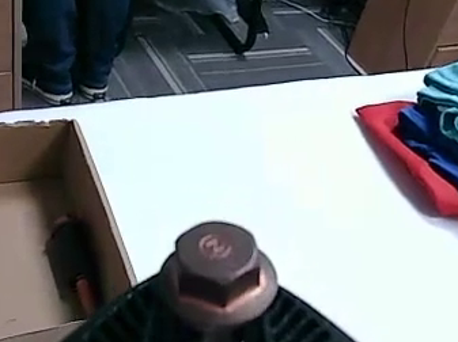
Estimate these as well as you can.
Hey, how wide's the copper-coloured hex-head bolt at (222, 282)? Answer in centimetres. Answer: 1.9 cm.
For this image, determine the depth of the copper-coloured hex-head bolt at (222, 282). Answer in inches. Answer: 4.4 in.
